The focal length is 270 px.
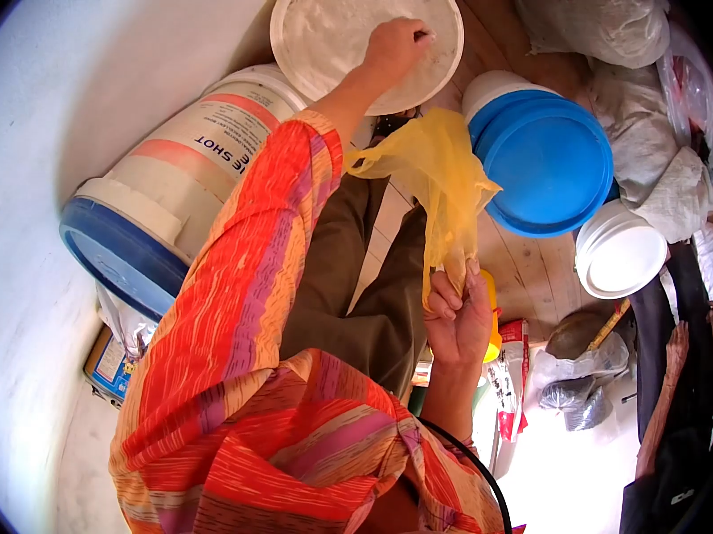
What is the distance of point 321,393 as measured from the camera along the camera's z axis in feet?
0.672

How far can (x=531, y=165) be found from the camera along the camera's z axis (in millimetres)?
406

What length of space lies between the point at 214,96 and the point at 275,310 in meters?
0.395

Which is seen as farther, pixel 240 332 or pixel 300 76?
pixel 300 76

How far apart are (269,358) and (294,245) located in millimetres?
94

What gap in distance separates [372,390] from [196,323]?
0.153 m

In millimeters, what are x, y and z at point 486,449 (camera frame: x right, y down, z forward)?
(882, 1213, 1377)

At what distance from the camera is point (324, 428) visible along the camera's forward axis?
0.168 m

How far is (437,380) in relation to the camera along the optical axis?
290 millimetres

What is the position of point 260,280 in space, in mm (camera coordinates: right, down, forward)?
(-63, 9, 171)

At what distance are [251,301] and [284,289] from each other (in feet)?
0.110

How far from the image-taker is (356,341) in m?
0.491

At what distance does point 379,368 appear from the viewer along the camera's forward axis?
1.594 feet

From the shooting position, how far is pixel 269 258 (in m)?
0.182

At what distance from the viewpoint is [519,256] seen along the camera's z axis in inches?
40.91

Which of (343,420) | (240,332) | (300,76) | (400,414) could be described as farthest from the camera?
(300,76)

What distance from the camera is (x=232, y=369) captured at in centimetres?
12.4

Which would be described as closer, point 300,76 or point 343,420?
point 343,420

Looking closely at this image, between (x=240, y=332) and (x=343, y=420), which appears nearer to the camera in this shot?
(x=240, y=332)

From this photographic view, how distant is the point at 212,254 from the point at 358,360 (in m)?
0.369

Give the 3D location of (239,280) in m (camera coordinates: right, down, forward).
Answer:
(-0.074, 0.008, 0.162)

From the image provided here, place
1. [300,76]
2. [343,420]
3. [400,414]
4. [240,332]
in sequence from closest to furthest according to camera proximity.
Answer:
[240,332] → [343,420] → [400,414] → [300,76]

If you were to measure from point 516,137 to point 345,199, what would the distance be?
1.293 ft
